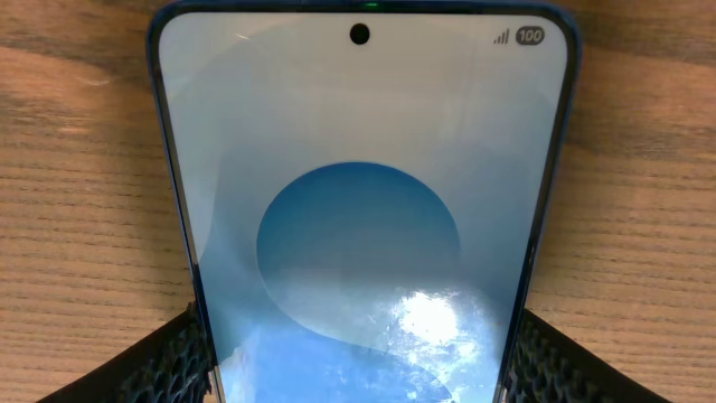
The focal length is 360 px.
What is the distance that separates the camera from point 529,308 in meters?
0.09

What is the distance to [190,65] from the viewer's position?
63 mm

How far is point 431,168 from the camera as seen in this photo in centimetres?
6.9

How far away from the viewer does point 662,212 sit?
0.270 ft

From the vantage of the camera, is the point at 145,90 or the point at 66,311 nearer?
the point at 145,90

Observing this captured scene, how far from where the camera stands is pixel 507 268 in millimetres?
78

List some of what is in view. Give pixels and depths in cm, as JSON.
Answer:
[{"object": "phone", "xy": [358, 168], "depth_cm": 7.0}]

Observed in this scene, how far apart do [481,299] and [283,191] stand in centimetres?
4.9

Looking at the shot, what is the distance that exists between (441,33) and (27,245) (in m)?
0.10

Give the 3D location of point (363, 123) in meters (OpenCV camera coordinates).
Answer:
(0.000, -0.014, 0.066)

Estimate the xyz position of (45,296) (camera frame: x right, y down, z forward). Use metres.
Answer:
(-0.081, 0.024, 0.092)

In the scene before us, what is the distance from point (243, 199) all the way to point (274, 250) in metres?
0.01

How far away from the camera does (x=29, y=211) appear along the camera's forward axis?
8.2 centimetres

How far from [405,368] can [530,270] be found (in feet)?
0.13

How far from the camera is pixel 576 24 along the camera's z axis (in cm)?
6.7

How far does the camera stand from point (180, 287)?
90mm
